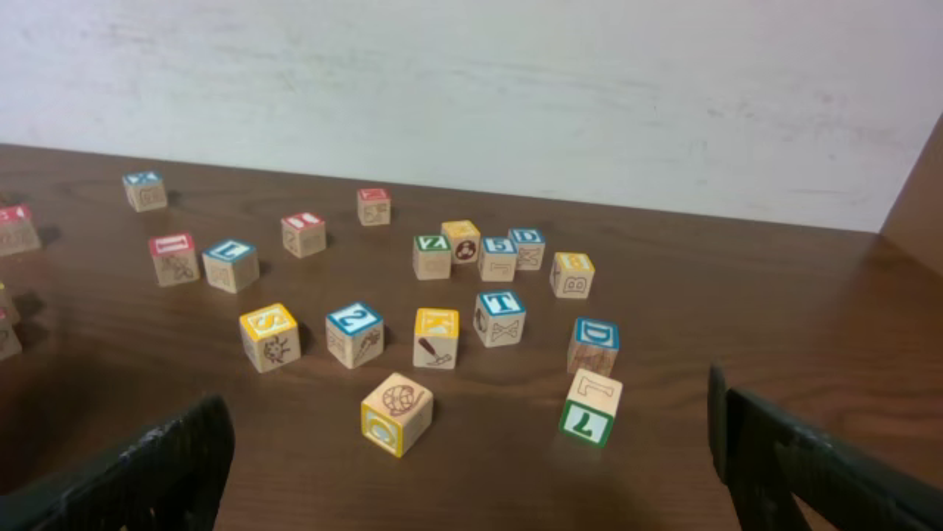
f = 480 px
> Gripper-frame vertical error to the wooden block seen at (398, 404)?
down by 11.4 cm
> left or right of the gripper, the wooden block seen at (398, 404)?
left
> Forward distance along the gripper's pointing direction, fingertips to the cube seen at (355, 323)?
~20.7 cm
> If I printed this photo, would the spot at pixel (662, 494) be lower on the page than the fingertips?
yes
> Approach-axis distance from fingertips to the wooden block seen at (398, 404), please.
~14.1 cm
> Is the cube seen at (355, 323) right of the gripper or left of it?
left
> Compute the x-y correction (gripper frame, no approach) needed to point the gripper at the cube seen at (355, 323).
left by 7.7 cm, down by 10.1 cm
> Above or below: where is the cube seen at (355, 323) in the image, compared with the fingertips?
above
